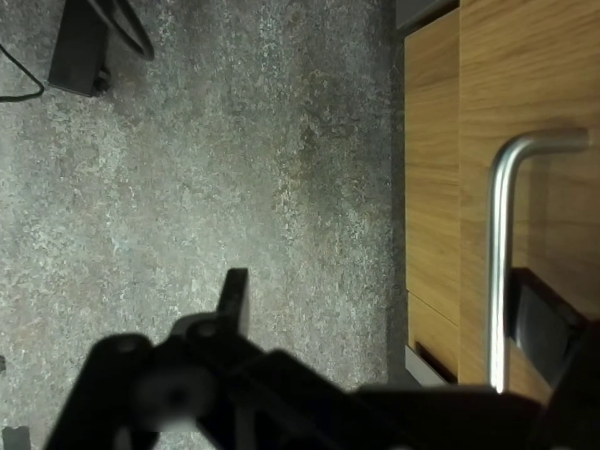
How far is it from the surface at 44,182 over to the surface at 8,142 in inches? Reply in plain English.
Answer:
Around 3.5 inches, point to point.
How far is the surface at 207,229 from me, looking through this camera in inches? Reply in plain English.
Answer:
Roughly 34.3 inches from the viewpoint.
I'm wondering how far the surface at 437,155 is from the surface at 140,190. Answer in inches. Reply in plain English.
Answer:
Roughly 20.6 inches in a straight line.
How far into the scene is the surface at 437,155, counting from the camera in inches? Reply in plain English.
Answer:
That's 28.8 inches.
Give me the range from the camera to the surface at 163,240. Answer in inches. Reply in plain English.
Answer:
Estimated at 33.7 inches.
